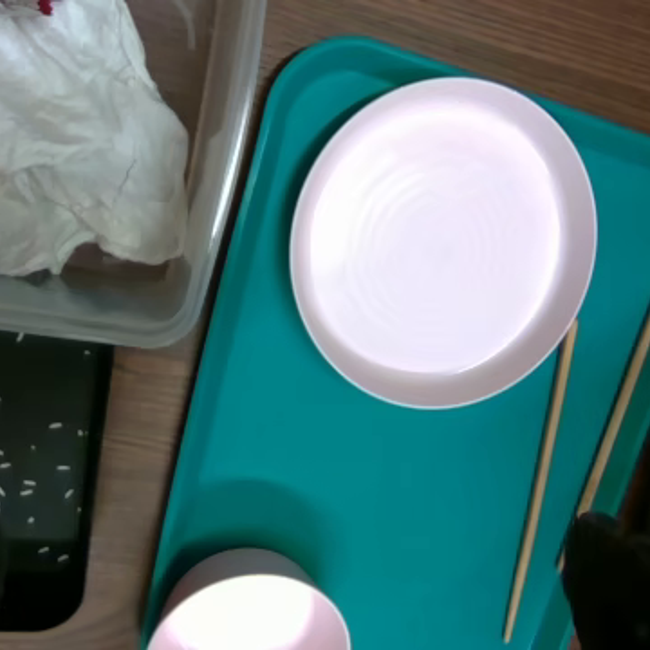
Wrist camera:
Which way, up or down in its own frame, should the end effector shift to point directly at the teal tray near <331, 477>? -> In the end effector's frame, the vertical direction toward the teal tray near <331, 477> is down.
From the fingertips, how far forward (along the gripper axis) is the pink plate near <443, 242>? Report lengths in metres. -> The pink plate near <443, 242> is 0.262 m ahead.
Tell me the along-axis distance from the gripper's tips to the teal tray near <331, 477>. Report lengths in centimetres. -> Estimated 22.1 cm.
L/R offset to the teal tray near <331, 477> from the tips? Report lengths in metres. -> Roughly 0.028 m right for the teal tray near <331, 477>.
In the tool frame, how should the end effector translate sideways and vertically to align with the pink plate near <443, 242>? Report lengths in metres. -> The alignment correction needed for the pink plate near <443, 242> in gripper coordinates is 0.092 m right and 0.035 m down.
